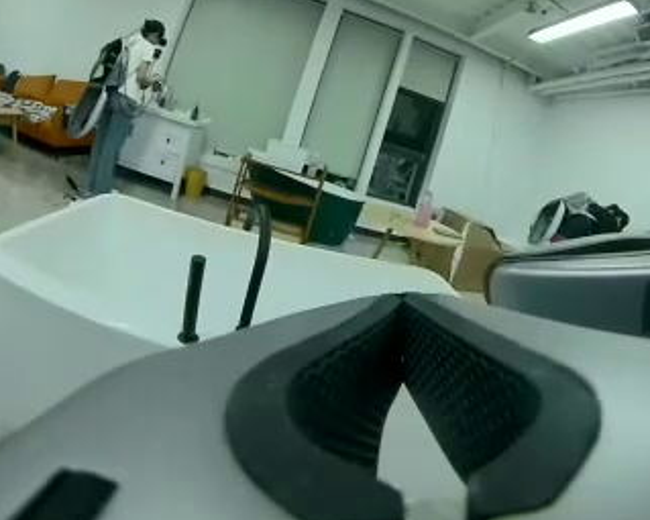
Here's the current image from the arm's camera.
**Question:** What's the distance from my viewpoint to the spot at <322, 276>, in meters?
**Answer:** 1.375 m

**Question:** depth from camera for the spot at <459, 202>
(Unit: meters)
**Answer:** 3.706 m

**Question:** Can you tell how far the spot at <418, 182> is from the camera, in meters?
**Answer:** 3.753 m

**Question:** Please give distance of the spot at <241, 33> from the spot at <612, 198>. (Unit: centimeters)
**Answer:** 463.0 cm

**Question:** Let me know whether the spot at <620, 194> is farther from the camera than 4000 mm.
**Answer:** no

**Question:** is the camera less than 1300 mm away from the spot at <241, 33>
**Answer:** no

